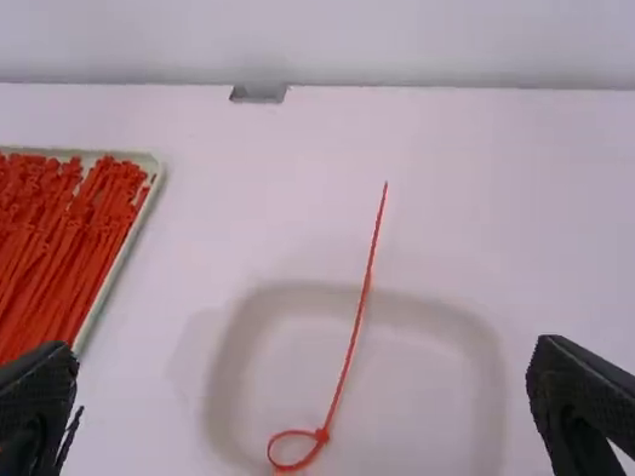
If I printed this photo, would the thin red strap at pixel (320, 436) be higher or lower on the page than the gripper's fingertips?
Lower.

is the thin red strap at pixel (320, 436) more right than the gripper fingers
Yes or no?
Yes.

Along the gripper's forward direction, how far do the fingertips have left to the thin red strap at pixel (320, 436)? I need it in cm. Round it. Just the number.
13

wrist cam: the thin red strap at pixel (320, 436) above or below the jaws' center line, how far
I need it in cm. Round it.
down by 20

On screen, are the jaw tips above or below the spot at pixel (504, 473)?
Above.

